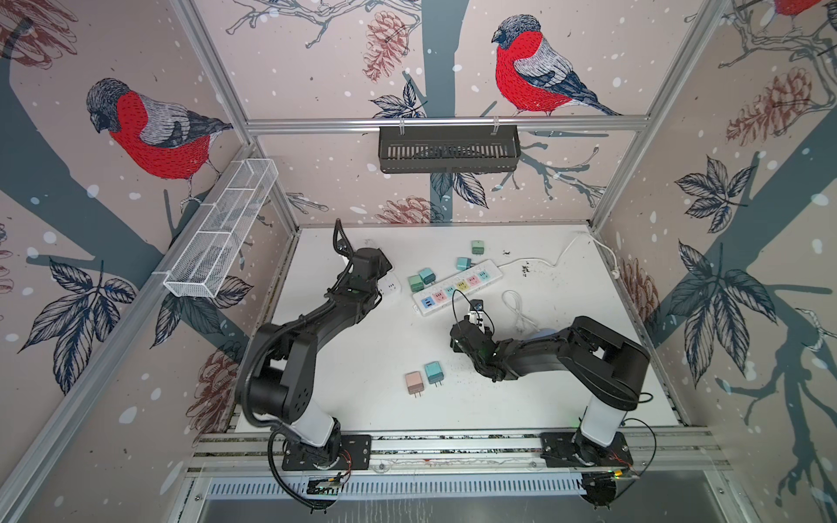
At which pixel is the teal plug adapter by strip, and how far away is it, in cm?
(462, 263), 109.0 cm
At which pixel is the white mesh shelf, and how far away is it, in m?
(200, 266), 0.718 m
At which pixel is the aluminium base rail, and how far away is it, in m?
(392, 460), 0.742 m
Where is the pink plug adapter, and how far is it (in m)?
(413, 379), 0.845 m
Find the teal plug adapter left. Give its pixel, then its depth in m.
(428, 277), 1.053 m
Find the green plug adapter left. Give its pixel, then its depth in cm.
(416, 284), 104.4 cm
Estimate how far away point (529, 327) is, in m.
0.948
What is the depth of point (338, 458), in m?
0.729
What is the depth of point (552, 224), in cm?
126.8
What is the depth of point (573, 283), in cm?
106.0
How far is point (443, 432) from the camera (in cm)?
78.2
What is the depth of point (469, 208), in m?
1.227
